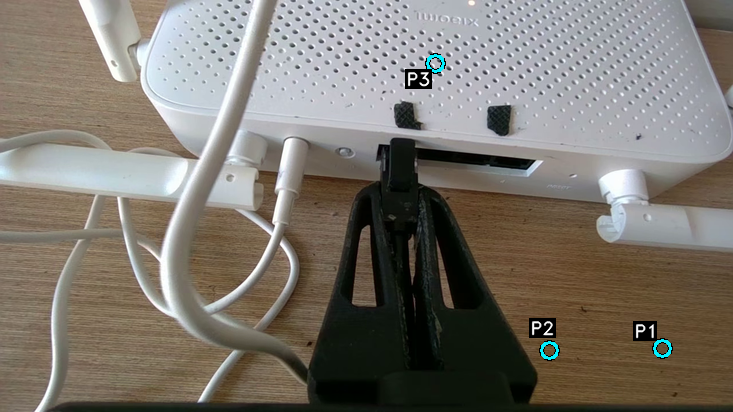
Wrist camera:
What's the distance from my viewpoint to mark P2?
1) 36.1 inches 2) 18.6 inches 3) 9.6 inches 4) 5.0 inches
4
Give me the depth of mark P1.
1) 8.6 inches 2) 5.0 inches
2
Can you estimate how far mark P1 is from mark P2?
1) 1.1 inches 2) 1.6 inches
2
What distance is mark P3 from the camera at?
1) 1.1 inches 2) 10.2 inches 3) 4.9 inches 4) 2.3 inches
3
